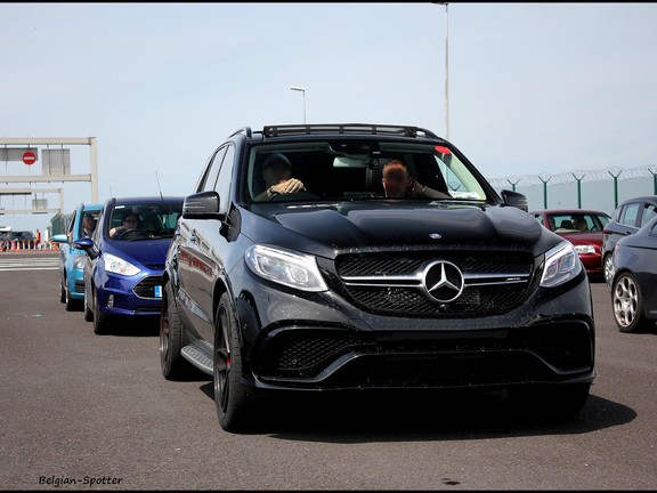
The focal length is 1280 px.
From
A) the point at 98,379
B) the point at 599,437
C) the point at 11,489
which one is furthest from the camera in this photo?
the point at 98,379

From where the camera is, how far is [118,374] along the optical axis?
34.4ft

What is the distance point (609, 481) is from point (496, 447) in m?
0.99

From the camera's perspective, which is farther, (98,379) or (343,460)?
(98,379)

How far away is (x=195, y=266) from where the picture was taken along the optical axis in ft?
28.3

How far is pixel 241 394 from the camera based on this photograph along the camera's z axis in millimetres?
6956

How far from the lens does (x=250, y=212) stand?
7.57 metres

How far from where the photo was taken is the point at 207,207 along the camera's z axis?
8046mm

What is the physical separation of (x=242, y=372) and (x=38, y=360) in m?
5.47

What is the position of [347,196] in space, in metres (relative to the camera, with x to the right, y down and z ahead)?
(0.12, -0.31, 8.06)

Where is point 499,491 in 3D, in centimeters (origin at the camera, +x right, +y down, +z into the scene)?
(72, 103, 541)

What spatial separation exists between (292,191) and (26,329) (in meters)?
8.47

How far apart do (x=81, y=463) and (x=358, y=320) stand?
5.12ft

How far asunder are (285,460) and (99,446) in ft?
3.87

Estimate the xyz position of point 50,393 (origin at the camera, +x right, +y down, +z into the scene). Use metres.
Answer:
(-2.02, 1.07, 9.33)

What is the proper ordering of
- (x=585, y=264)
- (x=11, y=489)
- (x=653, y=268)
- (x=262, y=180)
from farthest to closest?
(x=585, y=264) > (x=653, y=268) > (x=262, y=180) > (x=11, y=489)

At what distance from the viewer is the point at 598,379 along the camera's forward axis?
948 cm

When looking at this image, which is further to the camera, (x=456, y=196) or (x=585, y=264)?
(x=585, y=264)

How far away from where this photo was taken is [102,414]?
8.15m

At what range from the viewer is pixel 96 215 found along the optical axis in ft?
68.5

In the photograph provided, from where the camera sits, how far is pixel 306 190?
8.07 m

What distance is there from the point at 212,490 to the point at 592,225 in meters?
23.9

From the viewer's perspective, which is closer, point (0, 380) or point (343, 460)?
point (343, 460)
